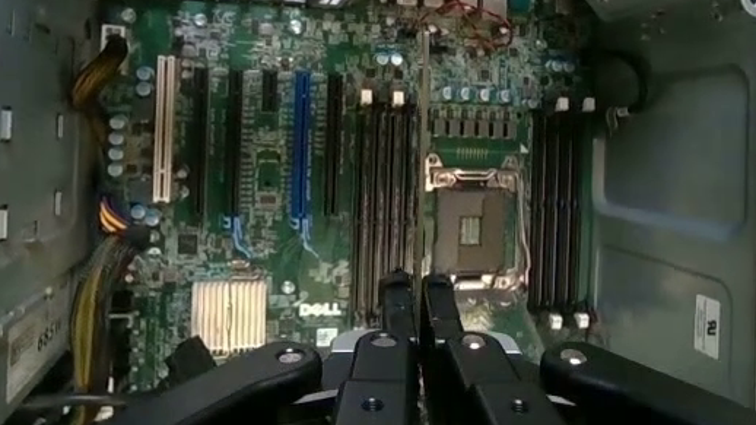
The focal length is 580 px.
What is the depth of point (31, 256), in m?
0.250
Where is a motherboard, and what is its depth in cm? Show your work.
Pixel: (301, 155)
Edge pixels: (107, 196), (529, 168)
Size in pixels = √((529 − 107)² + (196 − 168)²) = 423 px
Real size ≈ 26.9 cm
Depth = focal length × real size ÷ size in pixels = 580 × 26.9 ÷ 423 = 36.9 cm
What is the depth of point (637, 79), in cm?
36.1
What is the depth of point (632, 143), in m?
0.372
